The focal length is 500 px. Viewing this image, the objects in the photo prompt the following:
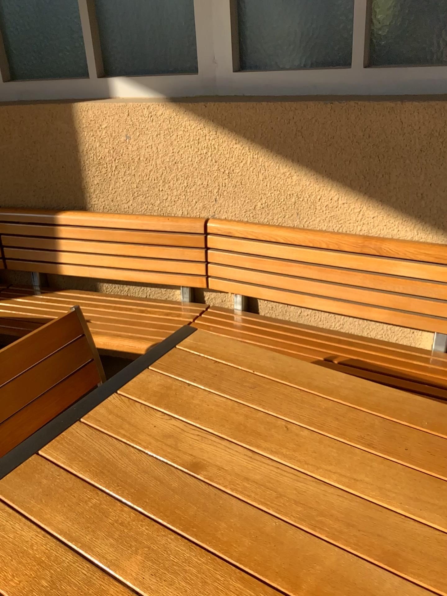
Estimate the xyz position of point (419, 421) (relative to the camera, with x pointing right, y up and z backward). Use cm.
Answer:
(41, -26, -104)

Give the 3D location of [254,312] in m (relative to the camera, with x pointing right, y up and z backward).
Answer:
(0.13, -0.07, -2.22)

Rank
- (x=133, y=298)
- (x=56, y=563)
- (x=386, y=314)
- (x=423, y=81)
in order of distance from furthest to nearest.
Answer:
(x=133, y=298) → (x=386, y=314) → (x=423, y=81) → (x=56, y=563)

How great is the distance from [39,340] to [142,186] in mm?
1117

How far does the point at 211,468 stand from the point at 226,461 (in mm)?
32

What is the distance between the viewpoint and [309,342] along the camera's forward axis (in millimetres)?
1897

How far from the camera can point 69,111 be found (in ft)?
7.04

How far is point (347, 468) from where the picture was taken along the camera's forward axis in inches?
36.9

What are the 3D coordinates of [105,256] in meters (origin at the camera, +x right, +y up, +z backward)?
(-0.55, 0.19, -2.30)

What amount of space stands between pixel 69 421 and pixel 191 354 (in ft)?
1.11

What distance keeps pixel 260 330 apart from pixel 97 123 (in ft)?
3.69

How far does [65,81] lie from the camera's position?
2.26m

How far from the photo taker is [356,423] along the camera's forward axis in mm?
1044

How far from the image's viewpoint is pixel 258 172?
194cm

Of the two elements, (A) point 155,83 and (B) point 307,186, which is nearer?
(B) point 307,186

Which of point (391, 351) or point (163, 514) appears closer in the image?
point (163, 514)

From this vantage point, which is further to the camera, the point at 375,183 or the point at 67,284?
the point at 67,284

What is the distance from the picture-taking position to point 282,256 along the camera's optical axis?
6.42 feet

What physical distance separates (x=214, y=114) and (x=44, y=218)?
965 millimetres

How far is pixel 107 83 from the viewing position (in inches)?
86.2

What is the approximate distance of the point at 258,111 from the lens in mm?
1839

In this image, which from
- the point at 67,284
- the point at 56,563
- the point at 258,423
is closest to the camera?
the point at 56,563

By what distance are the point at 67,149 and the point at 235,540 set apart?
1910 millimetres
